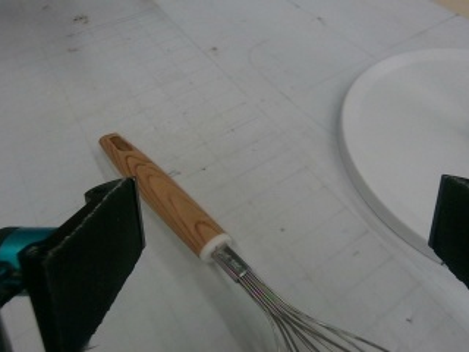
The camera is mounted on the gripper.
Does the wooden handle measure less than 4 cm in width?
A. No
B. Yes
B
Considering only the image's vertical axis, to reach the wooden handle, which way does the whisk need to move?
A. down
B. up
B
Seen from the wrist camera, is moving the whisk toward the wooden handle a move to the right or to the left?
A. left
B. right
A
